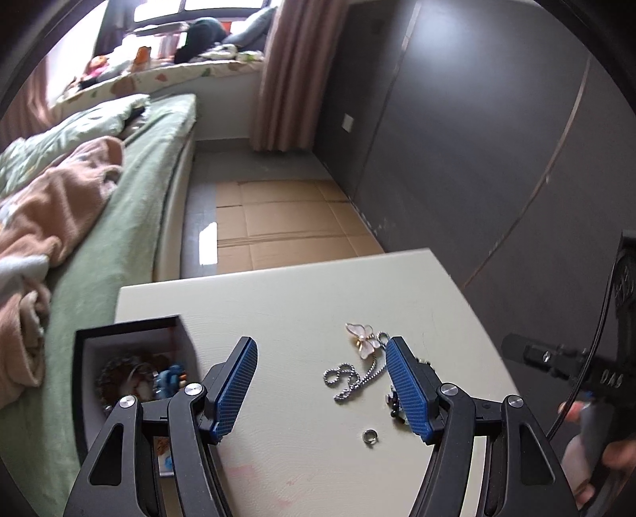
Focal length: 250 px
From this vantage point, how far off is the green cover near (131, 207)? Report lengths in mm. It's roughly 313mm from the lens.
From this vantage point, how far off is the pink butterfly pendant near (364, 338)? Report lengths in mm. It's roughly 241mm from the lens.
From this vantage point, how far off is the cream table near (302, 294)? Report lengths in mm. It's roughly 266mm from the lens.
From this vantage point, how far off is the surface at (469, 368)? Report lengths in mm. It's roughly 239mm from the lens.
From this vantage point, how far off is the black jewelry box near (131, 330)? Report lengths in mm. It's roughly 145mm from the lens.
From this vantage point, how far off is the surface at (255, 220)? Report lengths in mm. It's roughly 1015mm from the lens.
